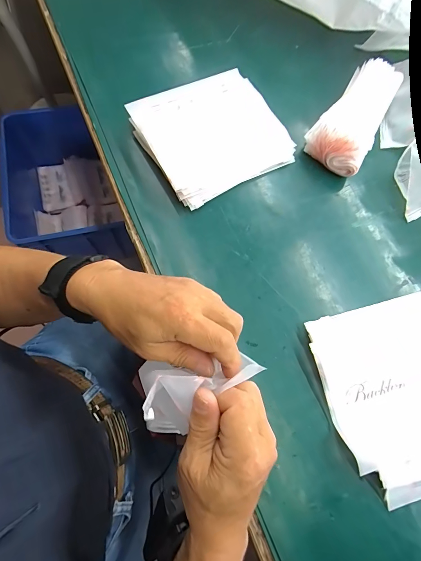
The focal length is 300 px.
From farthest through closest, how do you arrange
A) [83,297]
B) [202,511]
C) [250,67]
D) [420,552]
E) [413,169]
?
[250,67], [413,169], [420,552], [83,297], [202,511]

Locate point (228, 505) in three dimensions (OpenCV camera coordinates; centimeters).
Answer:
(1.3, 16.0, 21.6)

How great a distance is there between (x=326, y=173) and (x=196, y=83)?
0.240 m

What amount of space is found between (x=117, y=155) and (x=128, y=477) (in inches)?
18.17

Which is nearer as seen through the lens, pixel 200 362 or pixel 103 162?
pixel 200 362

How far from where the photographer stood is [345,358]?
37.2 cm

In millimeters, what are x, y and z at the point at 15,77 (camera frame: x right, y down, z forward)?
(-789, -821, 1223)

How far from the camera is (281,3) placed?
1.742ft

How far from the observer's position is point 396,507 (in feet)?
1.093

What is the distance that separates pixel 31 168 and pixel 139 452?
1.145 meters

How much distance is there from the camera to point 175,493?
0.979 ft

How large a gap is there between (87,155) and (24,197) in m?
0.290

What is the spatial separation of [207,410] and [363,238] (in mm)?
339

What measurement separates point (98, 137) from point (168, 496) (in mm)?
467

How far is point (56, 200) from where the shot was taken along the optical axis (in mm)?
1186

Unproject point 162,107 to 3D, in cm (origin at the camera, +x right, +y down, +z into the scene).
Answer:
(-6.8, -24.7, 43.4)

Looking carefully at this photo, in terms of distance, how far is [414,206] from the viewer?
0.439 m

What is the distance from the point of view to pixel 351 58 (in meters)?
0.559

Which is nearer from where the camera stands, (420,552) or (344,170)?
(420,552)

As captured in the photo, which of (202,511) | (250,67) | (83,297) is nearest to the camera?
(202,511)

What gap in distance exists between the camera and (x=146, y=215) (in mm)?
414

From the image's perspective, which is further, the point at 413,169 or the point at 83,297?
the point at 413,169

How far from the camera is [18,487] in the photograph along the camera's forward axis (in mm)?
207
